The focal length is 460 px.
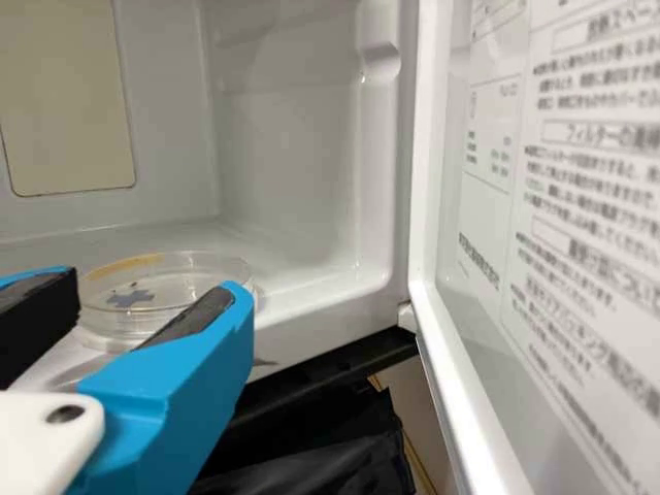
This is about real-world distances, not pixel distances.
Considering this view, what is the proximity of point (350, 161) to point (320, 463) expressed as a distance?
183 mm

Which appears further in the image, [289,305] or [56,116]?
[56,116]

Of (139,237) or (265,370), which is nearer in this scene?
(265,370)

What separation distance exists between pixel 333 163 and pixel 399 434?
0.178 m

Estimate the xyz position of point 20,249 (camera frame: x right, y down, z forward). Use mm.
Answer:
(-249, 2, 376)

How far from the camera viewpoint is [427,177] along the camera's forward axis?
0.814 feet

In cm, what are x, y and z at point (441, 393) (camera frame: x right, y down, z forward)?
(4.0, 5.2, 16.6)

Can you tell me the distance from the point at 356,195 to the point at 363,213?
0.013 meters

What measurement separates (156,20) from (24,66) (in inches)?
4.46

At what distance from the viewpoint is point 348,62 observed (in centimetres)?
29.4

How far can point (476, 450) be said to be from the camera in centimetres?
13.9

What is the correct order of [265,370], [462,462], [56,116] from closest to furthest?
[462,462], [265,370], [56,116]

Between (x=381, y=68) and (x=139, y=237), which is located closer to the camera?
(x=381, y=68)

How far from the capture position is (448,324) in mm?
215

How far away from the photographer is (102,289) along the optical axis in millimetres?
273

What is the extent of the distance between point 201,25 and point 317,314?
1.006ft

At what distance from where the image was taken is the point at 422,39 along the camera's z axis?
23.4 centimetres

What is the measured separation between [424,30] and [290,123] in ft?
0.479

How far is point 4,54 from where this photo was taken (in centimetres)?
35.6

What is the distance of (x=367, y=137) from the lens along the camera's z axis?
291 millimetres

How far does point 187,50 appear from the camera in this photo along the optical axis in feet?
1.397

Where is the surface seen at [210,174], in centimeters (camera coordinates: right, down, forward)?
(-11.9, -7.2, 46.5)

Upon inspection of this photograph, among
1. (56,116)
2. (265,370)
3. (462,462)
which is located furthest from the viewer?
(56,116)
